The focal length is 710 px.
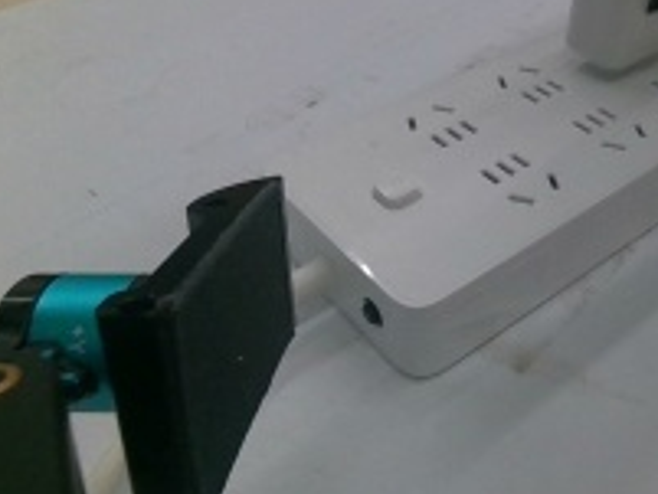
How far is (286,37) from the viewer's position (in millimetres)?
365

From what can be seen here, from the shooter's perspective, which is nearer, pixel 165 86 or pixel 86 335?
pixel 86 335

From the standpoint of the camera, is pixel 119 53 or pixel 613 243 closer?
pixel 613 243

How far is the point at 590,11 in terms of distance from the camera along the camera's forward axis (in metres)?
0.240

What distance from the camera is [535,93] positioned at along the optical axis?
248 millimetres

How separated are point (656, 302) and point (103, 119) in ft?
0.791

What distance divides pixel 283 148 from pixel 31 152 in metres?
0.102

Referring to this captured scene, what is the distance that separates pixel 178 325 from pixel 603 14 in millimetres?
215

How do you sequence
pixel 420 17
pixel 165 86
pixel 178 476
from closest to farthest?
pixel 178 476
pixel 165 86
pixel 420 17

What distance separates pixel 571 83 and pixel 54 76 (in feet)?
0.799

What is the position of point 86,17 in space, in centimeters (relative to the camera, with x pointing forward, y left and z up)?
(40.9, 12.8, 12.4)

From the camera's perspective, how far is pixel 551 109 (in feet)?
0.784

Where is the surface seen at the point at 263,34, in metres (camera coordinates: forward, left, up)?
(0.372, 0.032, 0.109)

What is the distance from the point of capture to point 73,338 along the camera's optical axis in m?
0.086

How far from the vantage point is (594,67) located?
256mm

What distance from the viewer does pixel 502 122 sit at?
0.777 ft

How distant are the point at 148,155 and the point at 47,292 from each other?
0.220 metres

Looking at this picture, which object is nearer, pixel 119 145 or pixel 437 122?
pixel 437 122

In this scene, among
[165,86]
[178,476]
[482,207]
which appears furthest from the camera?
[165,86]

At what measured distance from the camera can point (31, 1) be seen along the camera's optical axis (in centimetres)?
43.2

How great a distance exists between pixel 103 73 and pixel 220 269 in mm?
298

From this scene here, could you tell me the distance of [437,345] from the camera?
19.3 centimetres

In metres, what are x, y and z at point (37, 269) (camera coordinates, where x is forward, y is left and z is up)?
(0.259, 0.095, -0.007)
